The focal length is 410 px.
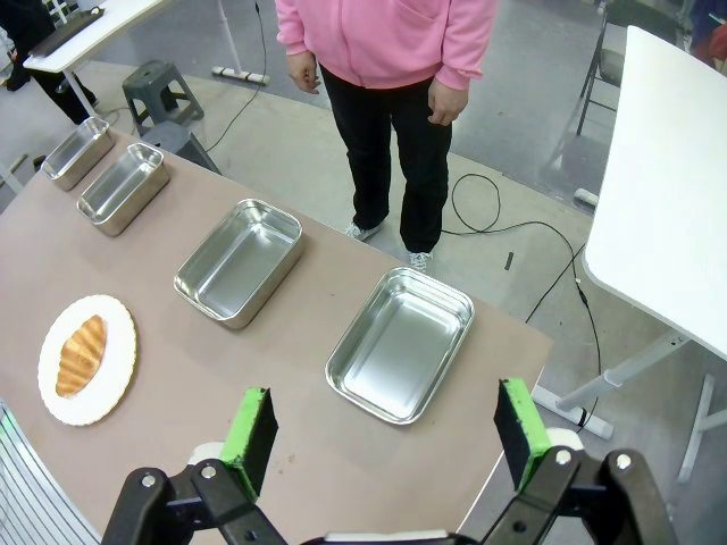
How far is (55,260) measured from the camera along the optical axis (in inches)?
26.18

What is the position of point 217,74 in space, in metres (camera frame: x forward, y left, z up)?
(2.475, 1.016, 1.428)

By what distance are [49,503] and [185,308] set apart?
54.6cm

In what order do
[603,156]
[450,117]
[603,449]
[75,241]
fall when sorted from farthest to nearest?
[603,156] → [603,449] → [450,117] → [75,241]

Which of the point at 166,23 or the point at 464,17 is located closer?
the point at 464,17

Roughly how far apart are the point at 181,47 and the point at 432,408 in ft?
11.36

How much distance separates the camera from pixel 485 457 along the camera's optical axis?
465 millimetres

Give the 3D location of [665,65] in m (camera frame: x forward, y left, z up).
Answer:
(0.910, -0.946, 0.678)

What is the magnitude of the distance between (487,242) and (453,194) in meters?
0.29

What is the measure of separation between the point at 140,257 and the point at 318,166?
143.9 centimetres

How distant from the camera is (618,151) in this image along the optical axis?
0.72m

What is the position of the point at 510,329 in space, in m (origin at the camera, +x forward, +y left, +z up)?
(0.545, -0.203, -0.069)

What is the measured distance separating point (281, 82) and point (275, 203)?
6.719ft

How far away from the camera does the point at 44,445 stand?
0.49 m

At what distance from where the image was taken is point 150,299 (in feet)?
1.99

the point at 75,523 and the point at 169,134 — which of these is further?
the point at 169,134

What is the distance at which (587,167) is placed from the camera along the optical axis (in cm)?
185.7

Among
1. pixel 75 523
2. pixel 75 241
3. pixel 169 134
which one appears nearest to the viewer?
pixel 75 523

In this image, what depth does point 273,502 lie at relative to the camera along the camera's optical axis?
1.487 ft

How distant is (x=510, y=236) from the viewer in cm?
168.4

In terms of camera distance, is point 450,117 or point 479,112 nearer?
point 450,117

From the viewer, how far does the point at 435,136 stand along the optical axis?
41.91 inches

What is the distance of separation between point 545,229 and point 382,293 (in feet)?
4.61
